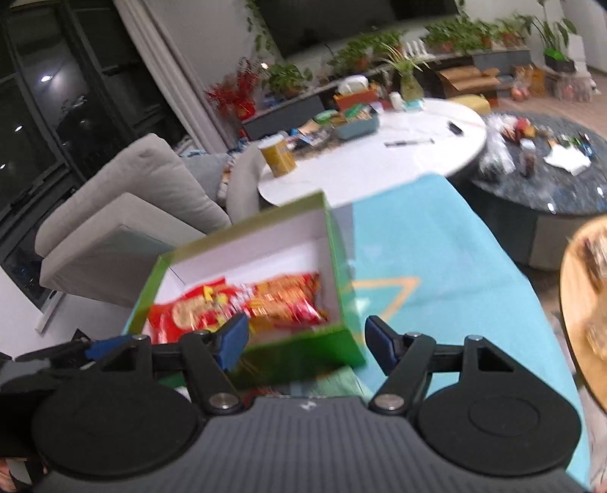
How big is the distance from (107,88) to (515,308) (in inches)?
84.64

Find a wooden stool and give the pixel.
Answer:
(576,303)

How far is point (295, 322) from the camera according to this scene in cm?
24.3

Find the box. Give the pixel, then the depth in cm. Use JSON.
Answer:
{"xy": [243, 227], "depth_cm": 37.6}

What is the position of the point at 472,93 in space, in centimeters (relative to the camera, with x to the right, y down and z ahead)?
(114.7, -109.6, 147.2)

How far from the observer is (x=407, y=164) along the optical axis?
0.63 meters

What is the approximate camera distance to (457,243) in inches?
11.06

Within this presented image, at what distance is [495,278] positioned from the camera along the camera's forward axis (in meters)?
0.23

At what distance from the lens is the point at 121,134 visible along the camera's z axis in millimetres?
1450

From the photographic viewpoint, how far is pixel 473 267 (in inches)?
9.86

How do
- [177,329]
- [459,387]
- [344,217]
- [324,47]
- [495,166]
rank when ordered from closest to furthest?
1. [459,387]
2. [177,329]
3. [344,217]
4. [495,166]
5. [324,47]

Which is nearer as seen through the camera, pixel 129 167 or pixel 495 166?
pixel 129 167

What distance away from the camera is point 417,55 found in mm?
1719

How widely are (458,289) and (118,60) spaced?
240.2 centimetres

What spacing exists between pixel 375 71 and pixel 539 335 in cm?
218.7

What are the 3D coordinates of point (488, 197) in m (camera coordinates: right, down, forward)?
(0.444, -0.133, 0.575)

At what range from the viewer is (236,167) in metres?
0.85

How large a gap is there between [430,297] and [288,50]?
2.31 m

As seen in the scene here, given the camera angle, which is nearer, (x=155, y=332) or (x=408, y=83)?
(x=155, y=332)
